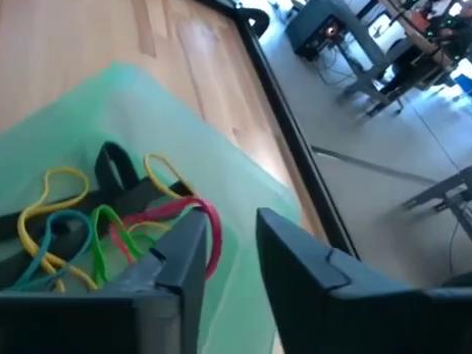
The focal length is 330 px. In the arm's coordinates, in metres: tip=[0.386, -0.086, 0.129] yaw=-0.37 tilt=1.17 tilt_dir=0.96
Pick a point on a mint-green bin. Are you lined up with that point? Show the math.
Mint-green bin: at (119, 109)
Going straight down, the gripper lands at: (108, 336)
Error right in the picture ≈ -0.031 m, ignoring height (the point only appears right of the landing spot because of the viewpoint)
Error up in the picture ≈ 0.194 m
Picture right, in the arm's axes = (cos(yaw), sin(yaw)) = (cos(-0.37), sin(-0.37)) = (0.932, -0.362)
Picture up, in the arm's axes = (-sin(yaw), cos(yaw)) = (0.362, 0.932)
Move = error right × picture right + error up × picture up = -0.031 × (0.932, -0.362) + 0.194 × (0.362, 0.932) = (0.041, 0.192) m
Goal = tip + move = (0.386, -0.086) + (0.041, 0.192) = (0.427, 0.106) m
Distance to move = √(0.041² + 0.192²) = 0.196 m
Lined up (within 0.02 m)? 0.196 ≥ 0.02, so no
